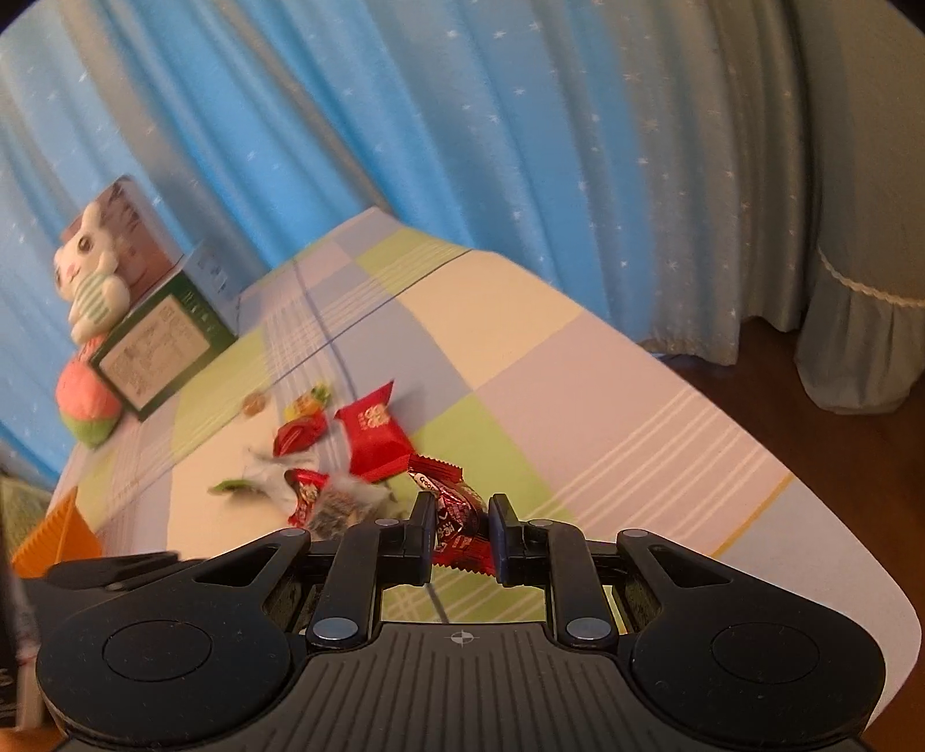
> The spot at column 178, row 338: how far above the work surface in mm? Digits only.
58
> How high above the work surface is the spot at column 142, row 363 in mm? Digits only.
67
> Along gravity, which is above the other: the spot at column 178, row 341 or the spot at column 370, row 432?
spot at column 178, row 341
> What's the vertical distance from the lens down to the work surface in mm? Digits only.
188
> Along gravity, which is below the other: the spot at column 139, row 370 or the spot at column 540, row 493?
spot at column 540, row 493
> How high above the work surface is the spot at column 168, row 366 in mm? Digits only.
38
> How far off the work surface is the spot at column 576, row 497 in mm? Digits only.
0
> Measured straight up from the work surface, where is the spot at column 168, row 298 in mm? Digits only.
111
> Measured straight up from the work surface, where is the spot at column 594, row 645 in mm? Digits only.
122
